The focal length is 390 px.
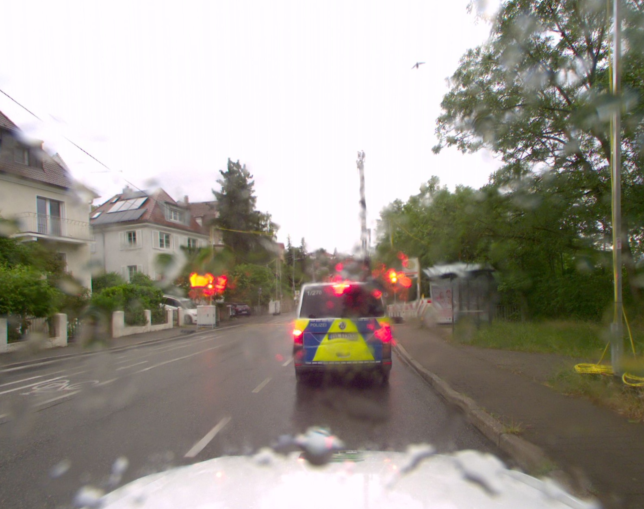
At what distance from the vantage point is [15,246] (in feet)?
54.6

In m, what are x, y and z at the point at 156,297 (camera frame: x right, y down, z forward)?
(-9.12, 2.42, 21.61)

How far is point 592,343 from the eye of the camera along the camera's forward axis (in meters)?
9.95

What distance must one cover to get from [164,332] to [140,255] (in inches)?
693

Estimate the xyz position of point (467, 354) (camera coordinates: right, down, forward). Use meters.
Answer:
(3.70, 2.53, 9.74)

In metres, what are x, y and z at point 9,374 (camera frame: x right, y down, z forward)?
(-7.08, 2.69, 8.72)

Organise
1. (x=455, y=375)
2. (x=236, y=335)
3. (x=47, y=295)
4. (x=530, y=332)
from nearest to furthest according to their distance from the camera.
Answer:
1. (x=455, y=375)
2. (x=530, y=332)
3. (x=47, y=295)
4. (x=236, y=335)

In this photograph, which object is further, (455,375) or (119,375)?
(119,375)

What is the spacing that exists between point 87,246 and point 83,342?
9.60 m

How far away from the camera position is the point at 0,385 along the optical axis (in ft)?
24.1

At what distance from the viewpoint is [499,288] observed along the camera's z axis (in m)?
18.3

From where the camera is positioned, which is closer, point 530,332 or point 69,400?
point 69,400

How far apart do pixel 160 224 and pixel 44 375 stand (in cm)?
2940

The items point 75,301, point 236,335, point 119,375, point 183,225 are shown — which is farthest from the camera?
point 183,225

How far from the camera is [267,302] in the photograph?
43804mm

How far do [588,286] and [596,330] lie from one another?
420 cm

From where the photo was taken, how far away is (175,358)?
10.6 metres

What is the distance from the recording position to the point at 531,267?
1897 cm

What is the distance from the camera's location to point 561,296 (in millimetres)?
15565

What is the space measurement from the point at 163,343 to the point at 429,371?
11.1m

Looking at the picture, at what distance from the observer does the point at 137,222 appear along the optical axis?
3482 cm

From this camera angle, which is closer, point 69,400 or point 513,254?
point 69,400

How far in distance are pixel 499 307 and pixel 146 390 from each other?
20.2 metres
